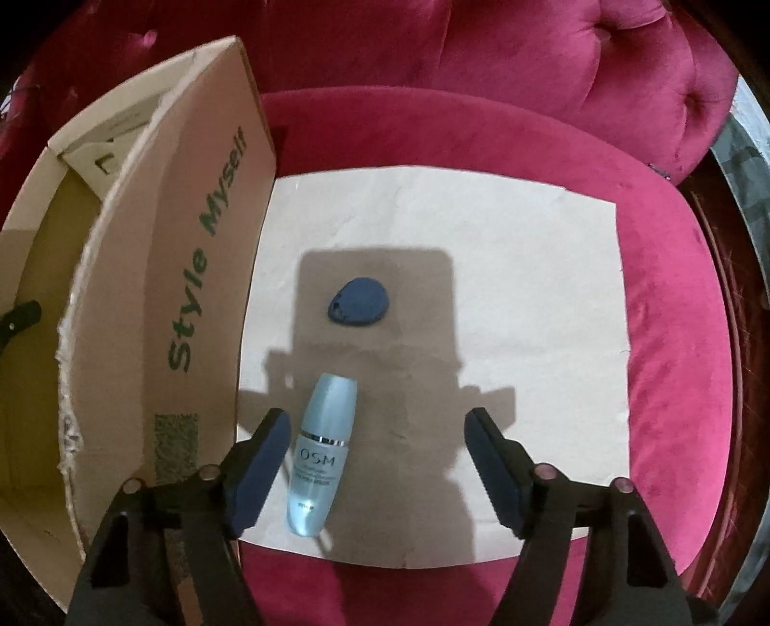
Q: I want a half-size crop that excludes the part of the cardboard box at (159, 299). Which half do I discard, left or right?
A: left
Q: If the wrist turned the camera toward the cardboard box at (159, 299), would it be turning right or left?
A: left
